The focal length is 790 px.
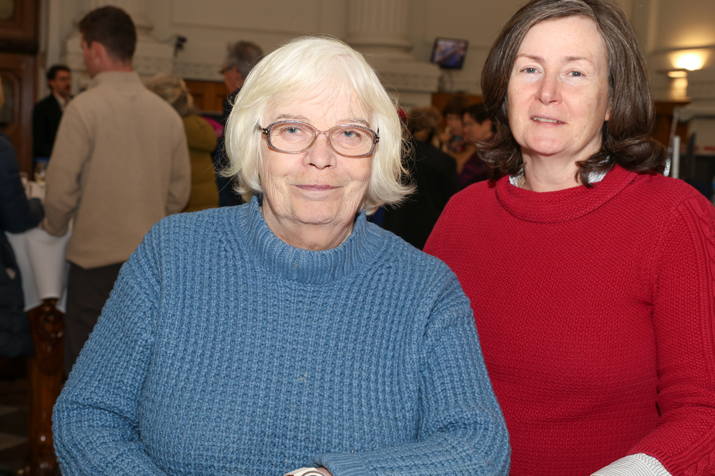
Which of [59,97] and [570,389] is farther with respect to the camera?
[59,97]

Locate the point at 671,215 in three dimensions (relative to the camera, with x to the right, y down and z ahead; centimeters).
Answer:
(56, -4, 140)

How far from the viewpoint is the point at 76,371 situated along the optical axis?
1326 mm

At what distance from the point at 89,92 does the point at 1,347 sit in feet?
3.60

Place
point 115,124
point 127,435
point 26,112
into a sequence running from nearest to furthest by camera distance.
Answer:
point 127,435
point 115,124
point 26,112

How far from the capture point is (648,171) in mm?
1519

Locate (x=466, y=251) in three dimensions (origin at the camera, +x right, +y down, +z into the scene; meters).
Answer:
(0.23, 0.03, 1.66)

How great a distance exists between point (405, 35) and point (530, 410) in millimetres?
8550

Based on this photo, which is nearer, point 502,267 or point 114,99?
point 502,267

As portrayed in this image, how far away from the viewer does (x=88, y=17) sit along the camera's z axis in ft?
11.5

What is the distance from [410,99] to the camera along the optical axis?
9.34 meters

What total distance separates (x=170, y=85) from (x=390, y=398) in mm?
3052

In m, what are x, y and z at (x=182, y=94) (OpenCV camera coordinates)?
(-0.89, -0.73, 4.04)

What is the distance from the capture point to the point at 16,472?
142 inches

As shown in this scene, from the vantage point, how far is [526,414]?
1465 mm

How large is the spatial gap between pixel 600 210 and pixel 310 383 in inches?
25.3

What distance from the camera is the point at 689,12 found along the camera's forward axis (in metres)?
10.4

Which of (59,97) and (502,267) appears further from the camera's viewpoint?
(59,97)

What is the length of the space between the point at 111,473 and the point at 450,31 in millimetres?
9572

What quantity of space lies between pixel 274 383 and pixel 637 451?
0.60 metres

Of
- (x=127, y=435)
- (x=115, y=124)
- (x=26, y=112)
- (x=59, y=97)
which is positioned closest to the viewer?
(x=127, y=435)

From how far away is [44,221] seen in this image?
3.40m

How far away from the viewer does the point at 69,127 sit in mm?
3272
